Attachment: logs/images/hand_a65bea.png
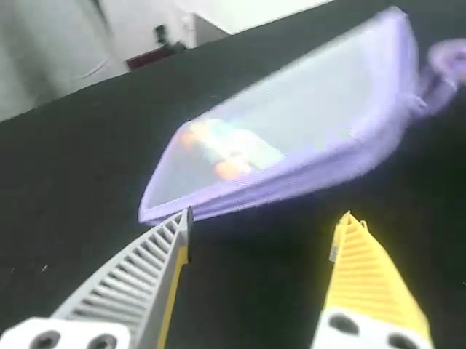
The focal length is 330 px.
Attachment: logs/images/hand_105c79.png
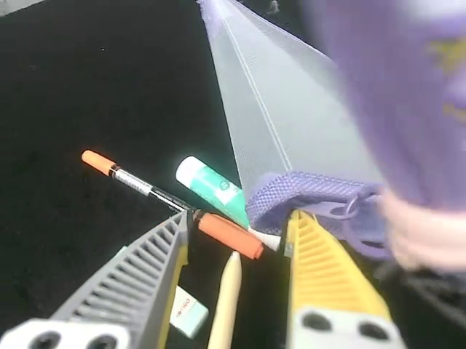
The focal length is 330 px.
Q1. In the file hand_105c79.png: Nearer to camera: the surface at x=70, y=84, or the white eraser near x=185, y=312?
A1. the white eraser near x=185, y=312

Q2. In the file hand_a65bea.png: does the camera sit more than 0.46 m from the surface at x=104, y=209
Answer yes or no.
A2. no

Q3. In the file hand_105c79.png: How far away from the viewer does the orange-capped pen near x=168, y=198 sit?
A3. about 0.235 m

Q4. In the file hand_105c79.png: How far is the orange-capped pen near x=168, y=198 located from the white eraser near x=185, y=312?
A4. about 0.080 m

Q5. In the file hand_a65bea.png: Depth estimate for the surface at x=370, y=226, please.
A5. about 0.280 m

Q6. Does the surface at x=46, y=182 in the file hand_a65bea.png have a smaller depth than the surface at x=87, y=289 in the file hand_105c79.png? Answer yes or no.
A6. no

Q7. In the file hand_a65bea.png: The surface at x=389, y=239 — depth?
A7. about 0.271 m

